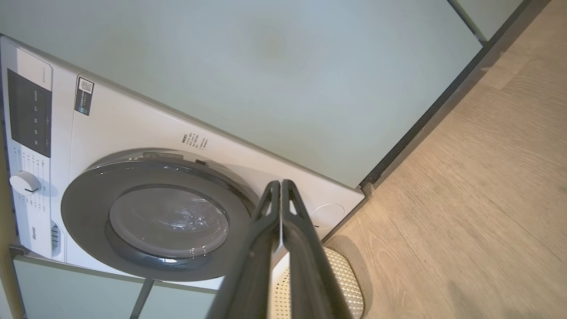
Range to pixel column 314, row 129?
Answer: about 18.0 in
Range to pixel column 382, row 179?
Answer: about 23.9 in
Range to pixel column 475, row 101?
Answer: about 18.7 in
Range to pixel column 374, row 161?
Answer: about 21.1 in
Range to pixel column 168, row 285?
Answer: about 28.4 in
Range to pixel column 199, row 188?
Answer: about 18.2 in
